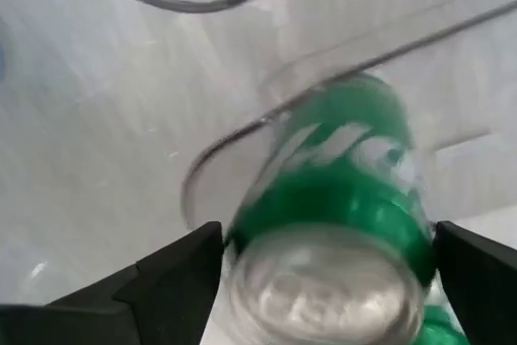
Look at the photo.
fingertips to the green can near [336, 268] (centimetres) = 1.5
